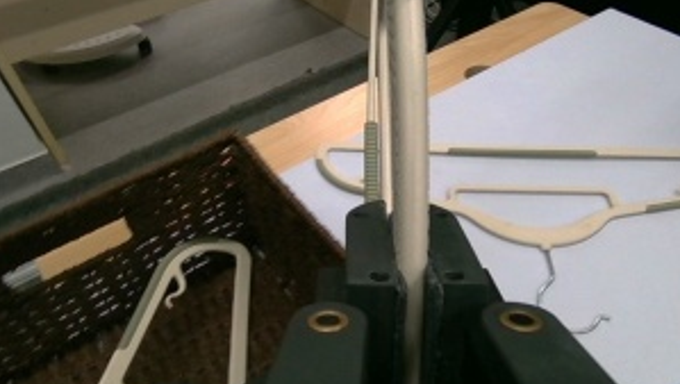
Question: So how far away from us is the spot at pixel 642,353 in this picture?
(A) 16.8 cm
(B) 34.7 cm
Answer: (B) 34.7 cm

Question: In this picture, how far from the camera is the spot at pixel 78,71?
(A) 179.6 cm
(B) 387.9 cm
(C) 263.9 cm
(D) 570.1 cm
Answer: (A) 179.6 cm

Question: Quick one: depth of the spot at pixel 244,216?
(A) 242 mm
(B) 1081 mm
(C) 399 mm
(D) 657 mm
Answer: (C) 399 mm

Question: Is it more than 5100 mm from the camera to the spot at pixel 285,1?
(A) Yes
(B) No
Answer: (B) No

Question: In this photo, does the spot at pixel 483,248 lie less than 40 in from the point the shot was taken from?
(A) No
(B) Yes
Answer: (B) Yes

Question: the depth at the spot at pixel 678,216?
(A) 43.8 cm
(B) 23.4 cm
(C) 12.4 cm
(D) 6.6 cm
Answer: (A) 43.8 cm

